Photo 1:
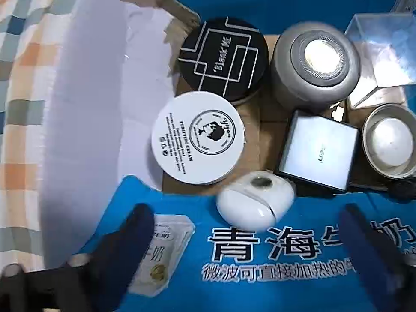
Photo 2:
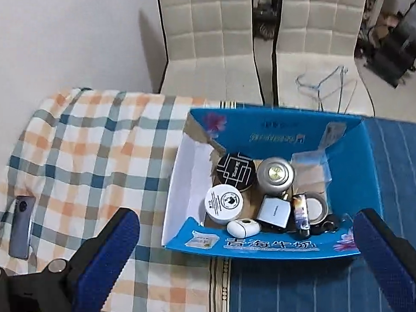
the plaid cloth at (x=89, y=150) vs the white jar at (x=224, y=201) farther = The plaid cloth.
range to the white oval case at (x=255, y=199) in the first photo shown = 168 millimeters.
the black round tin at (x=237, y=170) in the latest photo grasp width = 74 millimeters.
